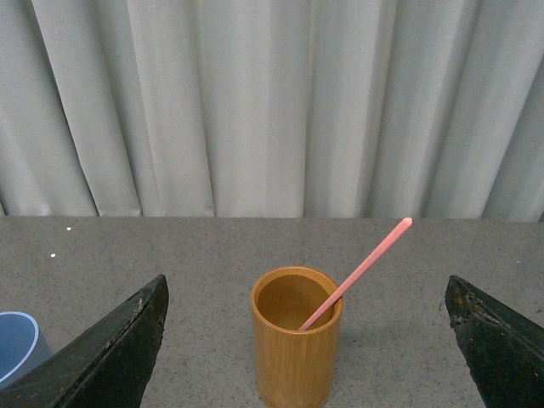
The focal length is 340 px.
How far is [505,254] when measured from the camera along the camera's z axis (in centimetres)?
54.9

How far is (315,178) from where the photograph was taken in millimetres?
645

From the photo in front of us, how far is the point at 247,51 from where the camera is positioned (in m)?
0.50

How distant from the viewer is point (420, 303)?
45.7 cm

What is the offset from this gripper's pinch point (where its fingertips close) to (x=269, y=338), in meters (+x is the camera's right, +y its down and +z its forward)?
(-0.010, 0.087, 0.184)

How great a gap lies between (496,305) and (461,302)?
1.0 centimetres

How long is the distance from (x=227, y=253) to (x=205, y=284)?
73mm

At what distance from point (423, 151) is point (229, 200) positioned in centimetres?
36.3

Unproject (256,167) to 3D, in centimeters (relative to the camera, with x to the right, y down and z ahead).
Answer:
(-2.8, -7.2, 59.6)

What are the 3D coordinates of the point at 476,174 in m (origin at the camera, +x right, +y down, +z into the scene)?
(0.371, -0.061, 0.612)

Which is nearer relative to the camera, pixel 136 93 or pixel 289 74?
pixel 289 74

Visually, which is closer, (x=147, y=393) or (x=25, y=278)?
(x=147, y=393)

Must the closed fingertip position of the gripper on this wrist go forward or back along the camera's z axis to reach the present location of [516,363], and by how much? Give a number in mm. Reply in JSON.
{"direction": "back", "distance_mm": 26}

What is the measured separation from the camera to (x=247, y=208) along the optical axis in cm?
64.8

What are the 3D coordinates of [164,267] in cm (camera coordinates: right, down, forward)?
(-16.7, 9.2, 52.3)

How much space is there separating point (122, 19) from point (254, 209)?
369 mm

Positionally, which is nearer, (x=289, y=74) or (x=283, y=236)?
(x=289, y=74)

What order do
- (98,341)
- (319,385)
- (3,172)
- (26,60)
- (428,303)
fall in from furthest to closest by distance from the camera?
1. (3,172)
2. (26,60)
3. (428,303)
4. (319,385)
5. (98,341)

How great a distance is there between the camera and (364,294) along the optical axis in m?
0.47

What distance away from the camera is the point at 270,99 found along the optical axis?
523mm

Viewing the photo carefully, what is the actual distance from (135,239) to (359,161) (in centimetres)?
41.1

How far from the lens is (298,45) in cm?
49.5

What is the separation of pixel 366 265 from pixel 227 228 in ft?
1.29

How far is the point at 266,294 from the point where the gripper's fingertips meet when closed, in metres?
0.23

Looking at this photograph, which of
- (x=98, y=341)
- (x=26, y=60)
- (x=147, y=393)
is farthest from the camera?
(x=26, y=60)

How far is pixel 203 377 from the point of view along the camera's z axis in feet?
1.21

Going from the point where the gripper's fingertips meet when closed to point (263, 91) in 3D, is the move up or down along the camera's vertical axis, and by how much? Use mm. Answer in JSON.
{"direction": "up", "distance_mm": 203}
